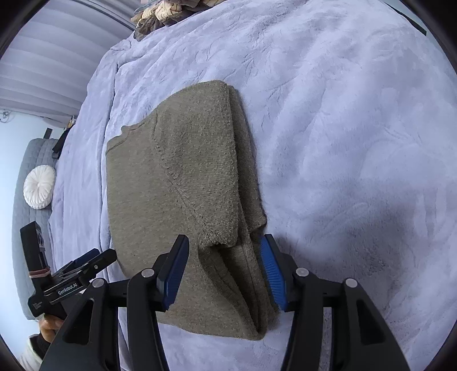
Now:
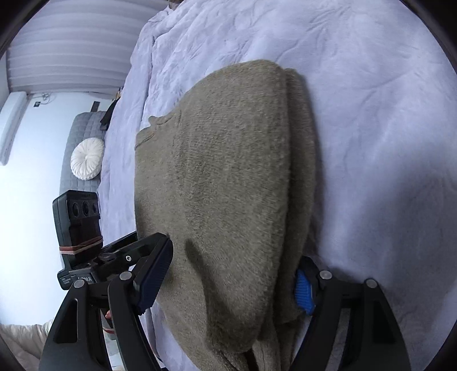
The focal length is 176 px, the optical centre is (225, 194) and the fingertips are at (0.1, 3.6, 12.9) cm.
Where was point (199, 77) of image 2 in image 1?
[166, 96]
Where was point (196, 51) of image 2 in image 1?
[165, 77]
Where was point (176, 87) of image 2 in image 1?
[146, 104]
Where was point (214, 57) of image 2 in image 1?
[178, 81]
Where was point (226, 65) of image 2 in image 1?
[189, 85]
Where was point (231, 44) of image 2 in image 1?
[192, 73]
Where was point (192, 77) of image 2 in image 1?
[160, 96]
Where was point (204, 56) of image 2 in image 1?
[171, 80]
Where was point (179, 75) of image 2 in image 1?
[148, 95]
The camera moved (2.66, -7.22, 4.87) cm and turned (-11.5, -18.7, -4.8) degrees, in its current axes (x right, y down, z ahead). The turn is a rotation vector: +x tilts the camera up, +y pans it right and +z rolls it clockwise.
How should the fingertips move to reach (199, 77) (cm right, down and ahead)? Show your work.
Same point in image 1: (166, 96)
Lens distortion: too large to triangulate
Depth ≈ 15.8 cm
Right of the camera ≈ -2.8 cm
Down from the camera ≈ -12.6 cm
From the fingertips = (right, down, depth) - fingertips = (-2.8, -12.6, 15.8) - (0.1, 3.6, 12.9) = (-2.9, -16.2, 2.9) cm
If I closed now, would that point be between the fingertips? no
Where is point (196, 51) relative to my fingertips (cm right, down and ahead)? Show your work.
Same point in image 1: (165, 77)
Lens distortion: too large to triangulate
Depth ≈ 19.1 cm
Right of the camera ≈ -4.1 cm
Down from the camera ≈ -20.9 cm
From the fingertips = (right, down, depth) - fingertips = (-4.1, -20.9, 19.1) - (0.1, 3.6, 12.9) = (-4.2, -24.5, 6.2) cm
If I closed now, would that point be between the fingertips? no
